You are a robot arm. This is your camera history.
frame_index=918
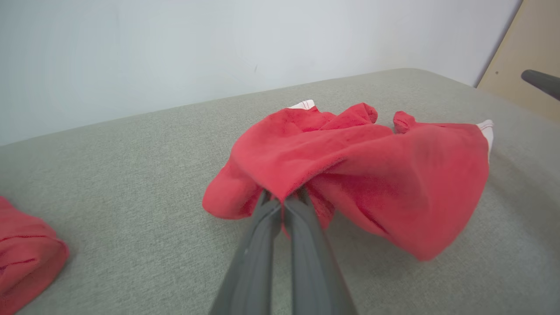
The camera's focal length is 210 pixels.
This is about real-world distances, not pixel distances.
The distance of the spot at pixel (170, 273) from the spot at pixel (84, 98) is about 50.8 centimeters.
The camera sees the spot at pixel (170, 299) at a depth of 15.0 centimeters.
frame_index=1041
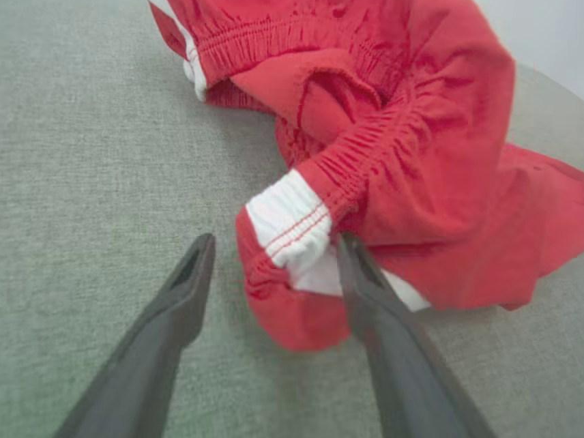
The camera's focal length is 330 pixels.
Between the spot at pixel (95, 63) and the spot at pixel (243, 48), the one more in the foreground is the spot at pixel (243, 48).
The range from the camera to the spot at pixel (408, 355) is 6.9 centimeters.
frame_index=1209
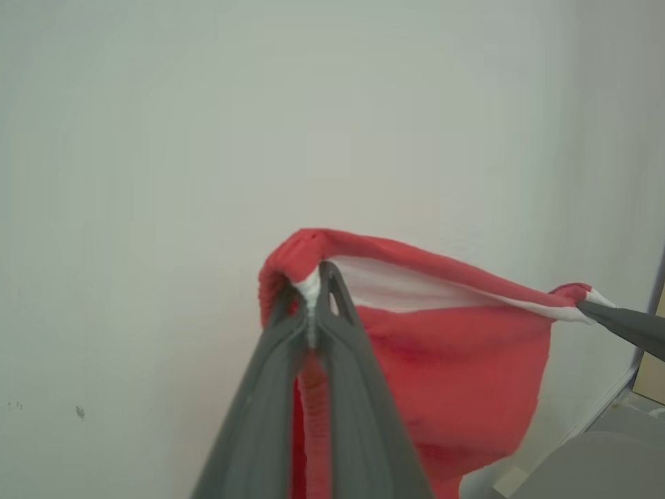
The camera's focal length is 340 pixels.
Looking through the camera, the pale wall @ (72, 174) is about 17.9 centimeters away.
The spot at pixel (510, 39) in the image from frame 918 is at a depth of 96.4 centimeters.
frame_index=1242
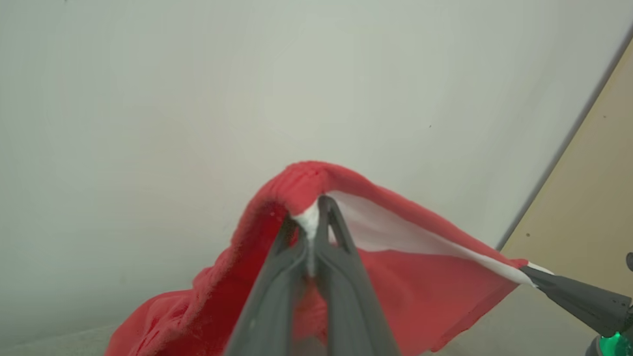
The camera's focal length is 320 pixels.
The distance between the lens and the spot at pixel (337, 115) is 49.6 centimeters.
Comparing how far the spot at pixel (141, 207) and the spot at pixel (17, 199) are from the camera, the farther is the spot at pixel (141, 207).
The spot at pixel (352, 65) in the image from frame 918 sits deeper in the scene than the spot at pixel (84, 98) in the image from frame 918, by 26.2 centimeters.
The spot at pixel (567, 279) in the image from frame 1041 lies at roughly 19.4 centimeters from the camera.
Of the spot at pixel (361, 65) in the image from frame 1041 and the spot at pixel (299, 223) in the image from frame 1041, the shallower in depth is the spot at pixel (299, 223) in the image from frame 1041.
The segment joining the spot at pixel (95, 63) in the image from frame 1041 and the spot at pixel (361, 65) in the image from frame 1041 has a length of 15.7 centimeters.
